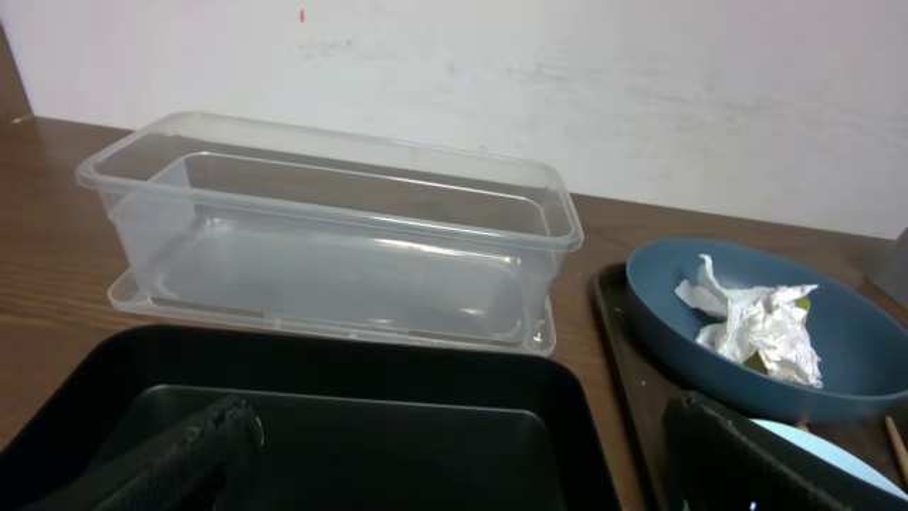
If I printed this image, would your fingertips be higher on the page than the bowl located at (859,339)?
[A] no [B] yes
[A]
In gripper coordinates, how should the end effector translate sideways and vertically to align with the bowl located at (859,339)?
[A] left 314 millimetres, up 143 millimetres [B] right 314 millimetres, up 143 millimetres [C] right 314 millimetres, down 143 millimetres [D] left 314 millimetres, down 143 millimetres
[C]
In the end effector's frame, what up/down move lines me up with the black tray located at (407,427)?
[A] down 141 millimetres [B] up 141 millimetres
[A]
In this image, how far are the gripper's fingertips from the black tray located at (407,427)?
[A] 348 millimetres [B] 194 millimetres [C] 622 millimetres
[B]
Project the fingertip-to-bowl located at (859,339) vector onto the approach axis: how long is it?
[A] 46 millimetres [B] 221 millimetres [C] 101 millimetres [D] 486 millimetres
[B]
